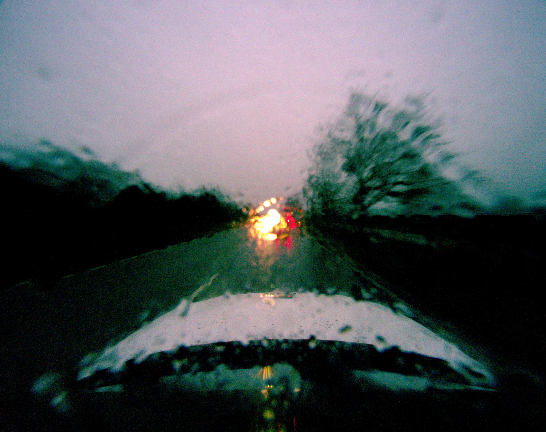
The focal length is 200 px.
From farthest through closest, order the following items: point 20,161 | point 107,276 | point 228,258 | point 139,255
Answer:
1. point 20,161
2. point 139,255
3. point 228,258
4. point 107,276

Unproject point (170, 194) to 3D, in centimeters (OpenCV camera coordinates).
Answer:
(-1057, -195, 2032)

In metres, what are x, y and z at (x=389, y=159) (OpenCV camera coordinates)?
(5.85, -2.85, 10.65)

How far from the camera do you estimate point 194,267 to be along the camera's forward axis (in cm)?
646

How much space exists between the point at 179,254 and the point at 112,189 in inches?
365

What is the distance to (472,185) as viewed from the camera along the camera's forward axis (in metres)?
9.60

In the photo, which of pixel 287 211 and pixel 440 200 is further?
pixel 287 211

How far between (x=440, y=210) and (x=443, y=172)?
2.96 meters

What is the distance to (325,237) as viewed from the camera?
555 inches

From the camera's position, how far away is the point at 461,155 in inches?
418

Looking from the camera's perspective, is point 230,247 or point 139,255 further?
point 230,247

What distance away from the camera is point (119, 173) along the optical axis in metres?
14.0

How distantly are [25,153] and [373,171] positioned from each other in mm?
19177

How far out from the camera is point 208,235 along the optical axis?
16.4 m

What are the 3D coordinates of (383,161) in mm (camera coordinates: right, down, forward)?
(5708, -2802, 10926)

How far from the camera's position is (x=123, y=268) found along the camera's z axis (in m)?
6.06

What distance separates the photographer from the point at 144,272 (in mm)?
5796

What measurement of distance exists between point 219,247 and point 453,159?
13317mm

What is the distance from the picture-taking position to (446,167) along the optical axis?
11417mm

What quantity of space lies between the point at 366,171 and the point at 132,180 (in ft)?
54.6

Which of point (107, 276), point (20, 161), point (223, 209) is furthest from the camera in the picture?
point (223, 209)

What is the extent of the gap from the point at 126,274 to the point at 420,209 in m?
13.2

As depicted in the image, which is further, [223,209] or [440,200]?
[223,209]
